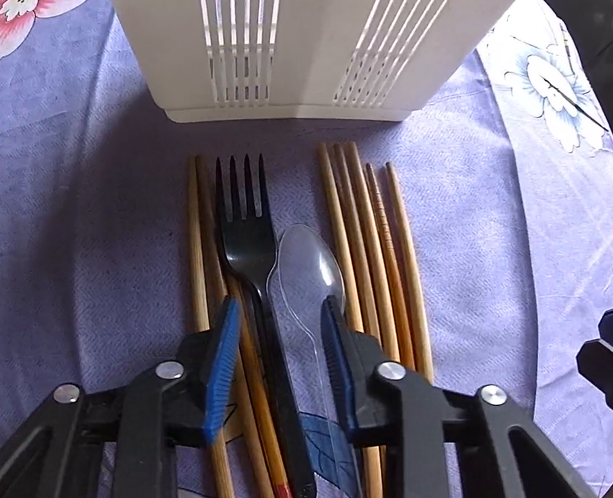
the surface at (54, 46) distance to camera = 5.9 inches
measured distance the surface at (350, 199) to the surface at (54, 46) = 8.5 inches
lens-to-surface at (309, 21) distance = 3.7 inches
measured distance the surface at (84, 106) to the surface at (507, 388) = 11.3 inches
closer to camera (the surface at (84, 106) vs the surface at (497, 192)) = The surface at (84, 106)
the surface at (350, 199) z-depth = 6.3 inches
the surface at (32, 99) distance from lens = 5.6 inches
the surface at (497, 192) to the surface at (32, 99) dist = 11.3 inches
